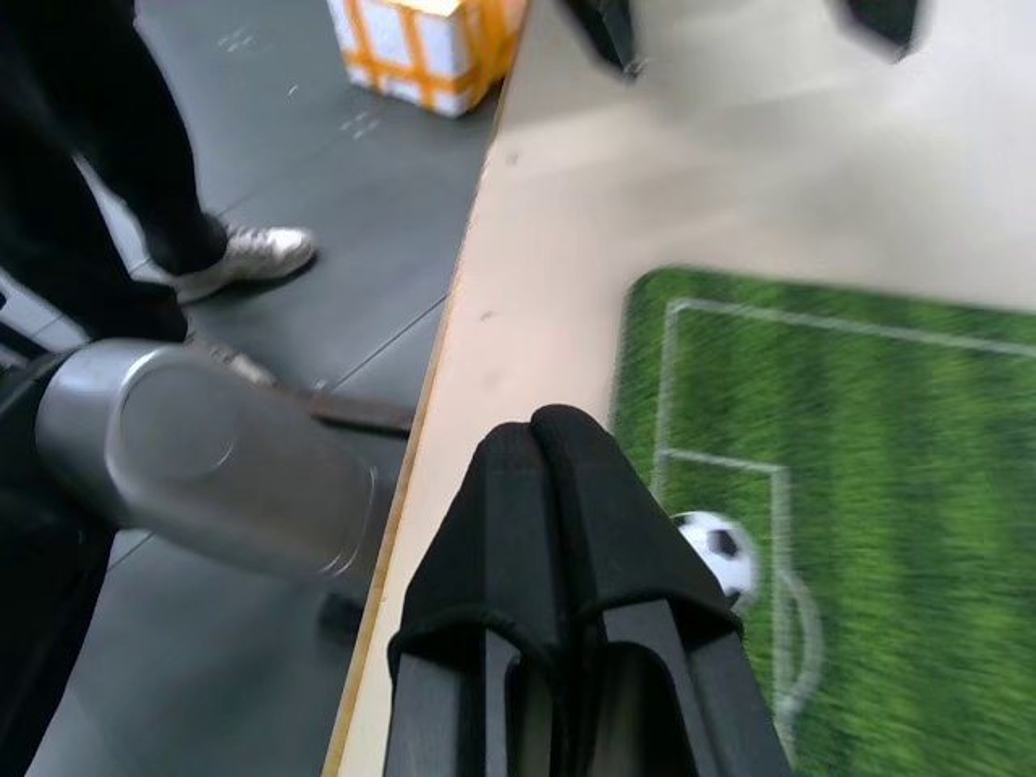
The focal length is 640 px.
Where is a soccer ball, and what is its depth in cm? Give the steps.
Position in the image: (724, 546)
Endpoints: (700, 512), (755, 594)
Size in pixels = √((755 - 700)² + (594 - 512)²) = 99 px
Physical size ≈ 2.1 cm
Distance from the camera = focal length × physical size / size in pixels = 640 × 2.1 / 99 = 13.6 cm
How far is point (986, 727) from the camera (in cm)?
12.5
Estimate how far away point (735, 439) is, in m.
0.160
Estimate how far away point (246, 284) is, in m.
1.079
